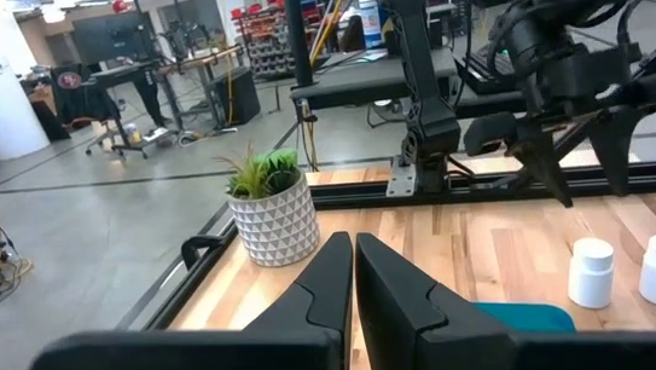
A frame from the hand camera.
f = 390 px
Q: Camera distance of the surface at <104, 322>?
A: 1.791 meters.
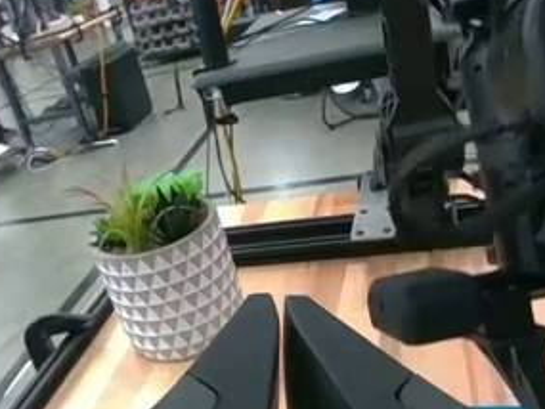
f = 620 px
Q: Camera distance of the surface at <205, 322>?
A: 0.605 meters.
